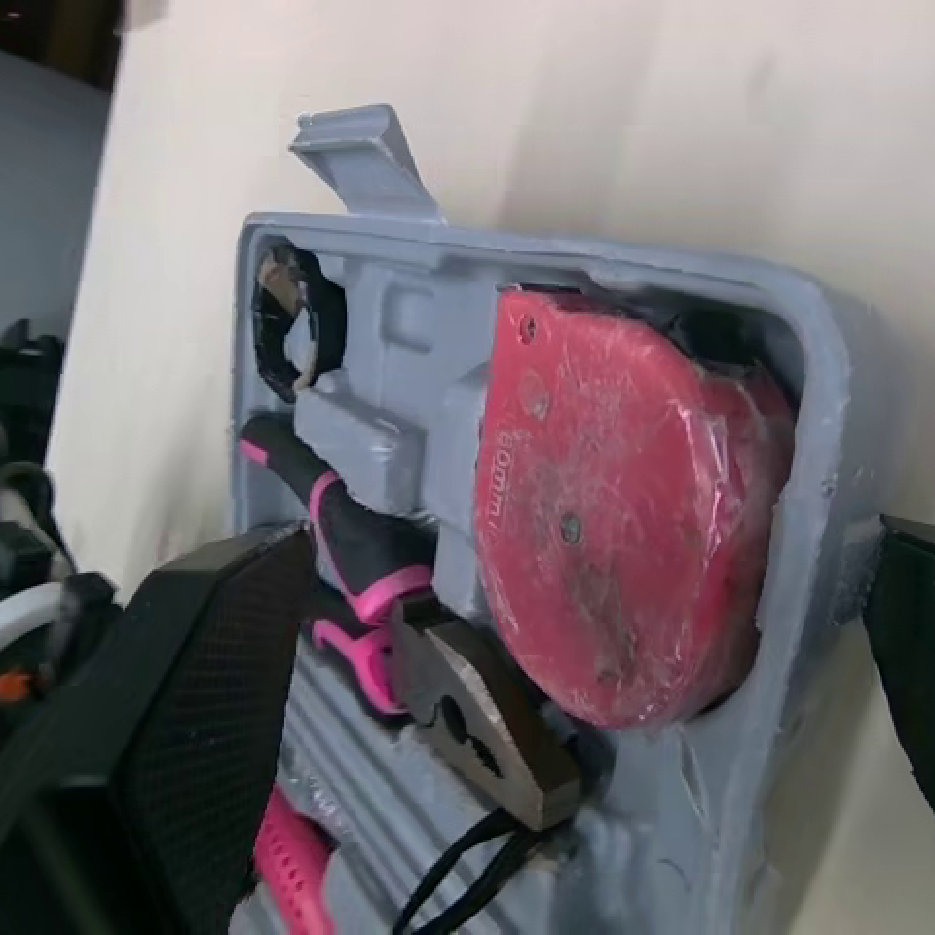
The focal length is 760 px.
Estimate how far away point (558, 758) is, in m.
0.128
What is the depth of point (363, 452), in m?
0.160
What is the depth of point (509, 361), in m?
0.115
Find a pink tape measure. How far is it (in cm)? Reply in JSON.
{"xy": [624, 526], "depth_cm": 9.5}
